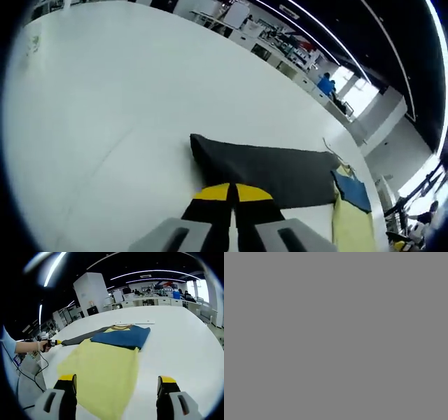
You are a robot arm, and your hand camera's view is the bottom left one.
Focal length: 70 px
[request] More than 30 cm between the camera and the brownish collar located at (x=121, y=327)?
[A] Yes [B] No
[reply] [A]
[request] Give me the range from the camera to the spot at (x=156, y=376).
[A] 22.7 cm [B] 15.0 cm
[reply] [B]
[request] Report the depth difference of the blue sleeve located at (x=122, y=337) with respect to the garment located at (x=105, y=371).
[A] 3.3 cm [B] 6.4 cm [C] 12.7 cm [D] 24.9 cm
[reply] [C]
[request] Do you think the spot at (x=111, y=385) or the white table located at (x=175, y=343) is closer to the camera?
[A] the spot at (x=111, y=385) [B] the white table located at (x=175, y=343)
[reply] [A]
[request] Estimate the camera's range to the spot at (x=110, y=396).
[A] 7.8 cm [B] 13.5 cm
[reply] [B]
[request] I want to know how far the spot at (x=108, y=353) is from the camera.
[A] 13.1 cm [B] 25.6 cm
[reply] [B]
[request] What's the distance to the spot at (x=81, y=362) from the camera position?
[A] 109.8 cm [B] 25.8 cm [C] 53.2 cm [D] 12.5 cm
[reply] [B]
